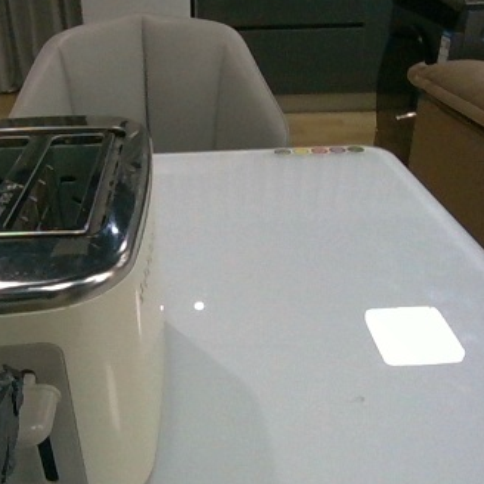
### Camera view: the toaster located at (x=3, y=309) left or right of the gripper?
The toaster located at (x=3, y=309)? left.

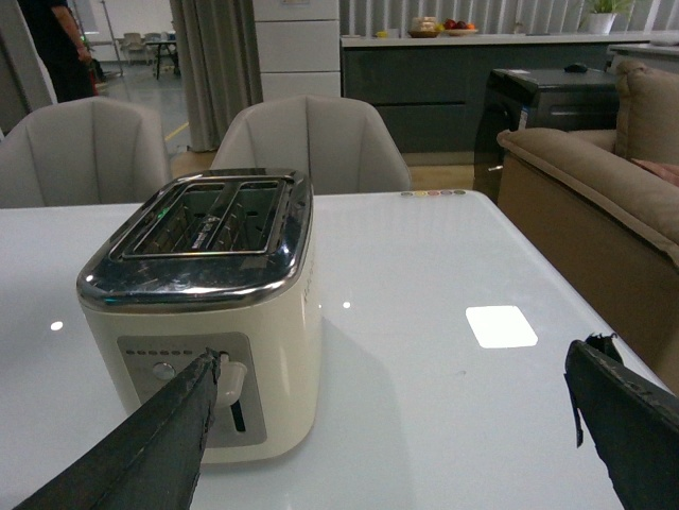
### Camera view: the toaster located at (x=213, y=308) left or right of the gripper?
The toaster located at (x=213, y=308)? left.

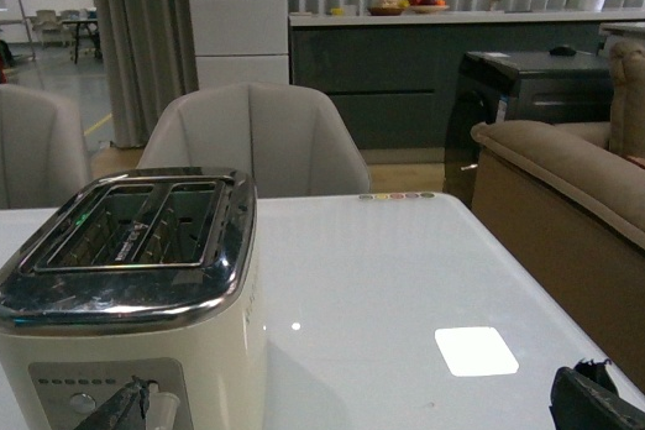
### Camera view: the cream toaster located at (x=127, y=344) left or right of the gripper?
The cream toaster located at (x=127, y=344)? left.

